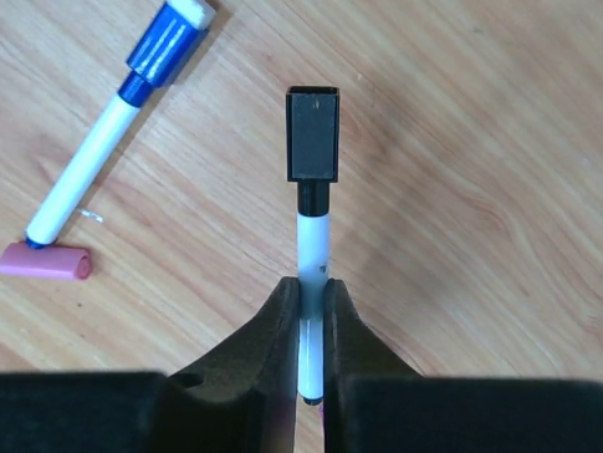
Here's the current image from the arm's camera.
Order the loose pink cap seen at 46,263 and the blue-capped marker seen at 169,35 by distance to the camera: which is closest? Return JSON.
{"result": "blue-capped marker"}
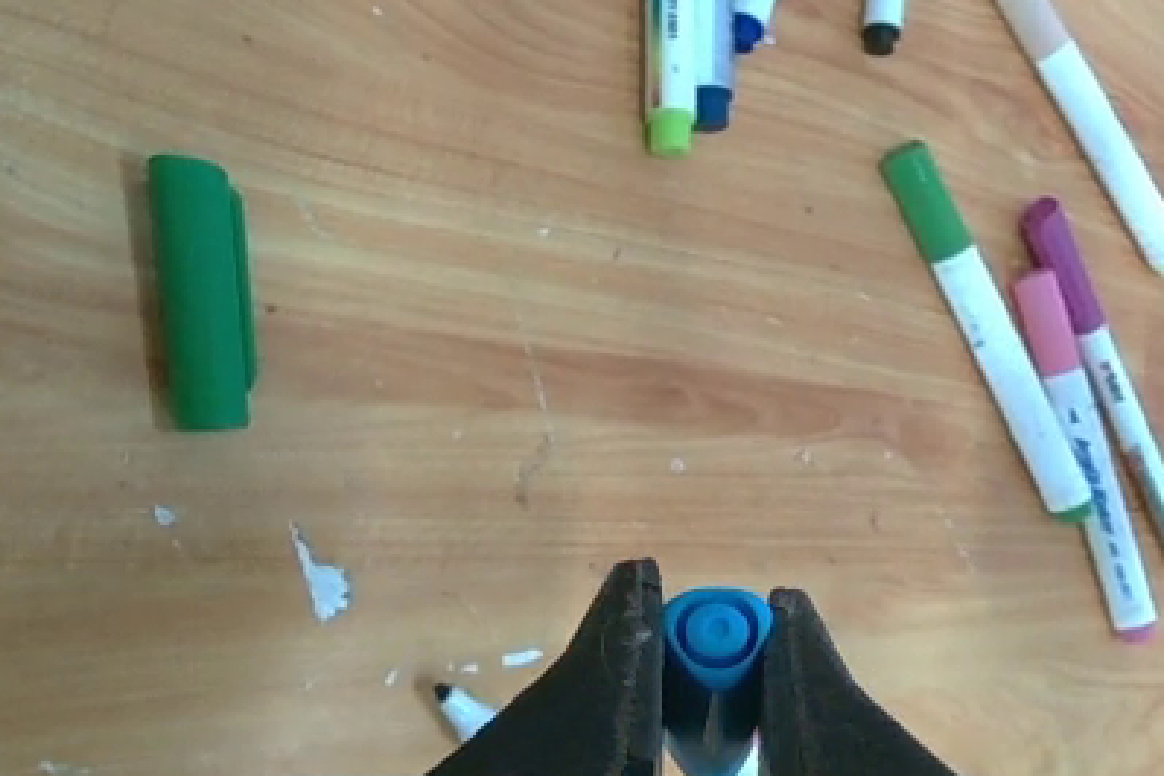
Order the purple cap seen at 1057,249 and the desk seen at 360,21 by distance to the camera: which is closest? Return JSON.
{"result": "desk"}
